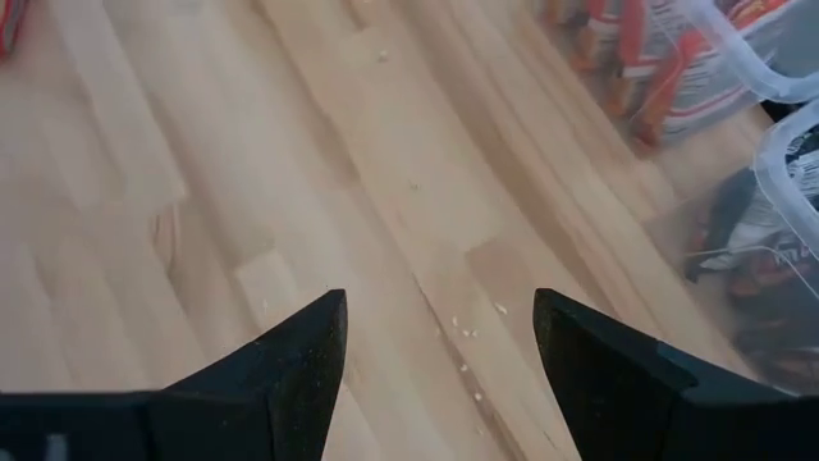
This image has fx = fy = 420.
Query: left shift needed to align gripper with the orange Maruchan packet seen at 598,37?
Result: no
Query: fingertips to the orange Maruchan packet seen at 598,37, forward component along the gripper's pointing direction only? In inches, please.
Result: About 12.1 inches, forward only.
